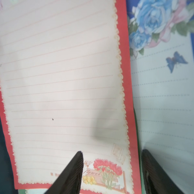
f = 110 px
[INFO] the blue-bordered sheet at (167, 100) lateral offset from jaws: right by 38 mm
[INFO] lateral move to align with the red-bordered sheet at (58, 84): left by 54 mm
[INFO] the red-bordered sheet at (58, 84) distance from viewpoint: 109 mm
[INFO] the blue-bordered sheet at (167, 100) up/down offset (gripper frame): up by 52 mm
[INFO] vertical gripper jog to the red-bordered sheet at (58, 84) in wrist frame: up by 48 mm
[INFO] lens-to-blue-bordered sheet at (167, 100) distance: 74 mm
